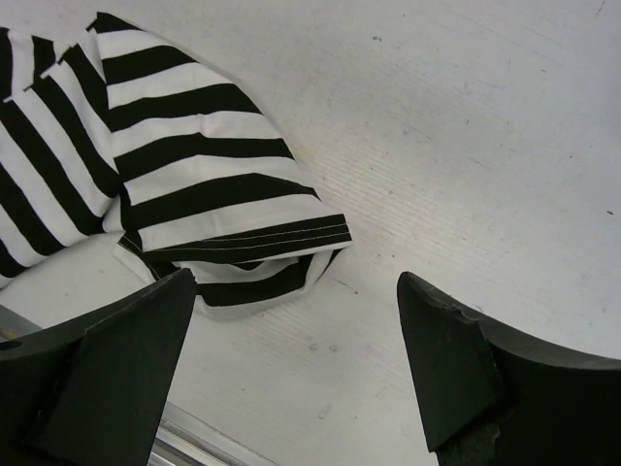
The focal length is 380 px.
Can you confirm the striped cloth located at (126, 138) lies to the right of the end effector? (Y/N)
N
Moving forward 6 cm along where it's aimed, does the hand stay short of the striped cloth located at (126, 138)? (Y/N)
Y
